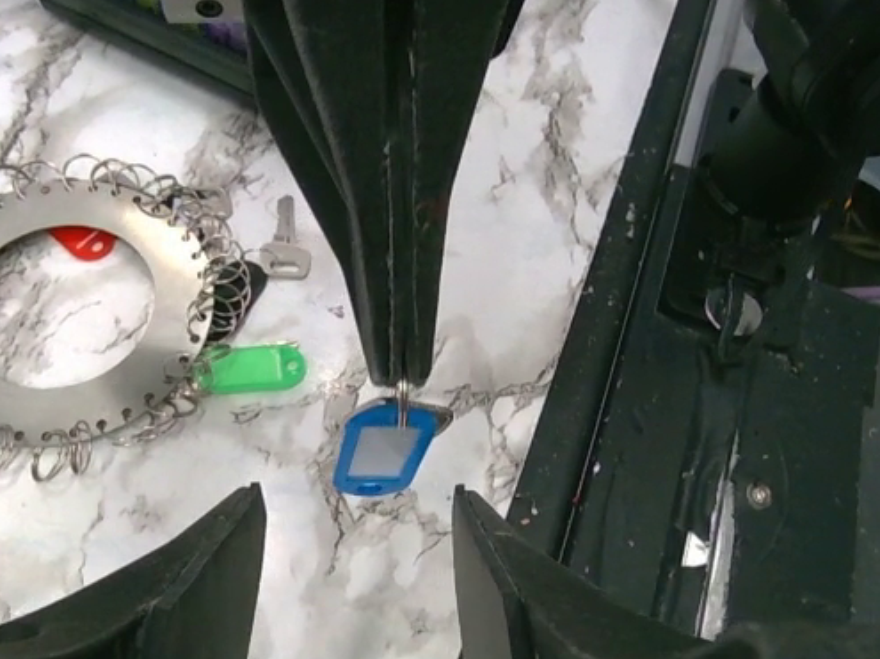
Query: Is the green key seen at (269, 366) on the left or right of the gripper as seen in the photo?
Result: Left
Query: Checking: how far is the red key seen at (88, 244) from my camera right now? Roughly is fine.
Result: About 338 millimeters
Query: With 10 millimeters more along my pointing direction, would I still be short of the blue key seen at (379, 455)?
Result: Yes
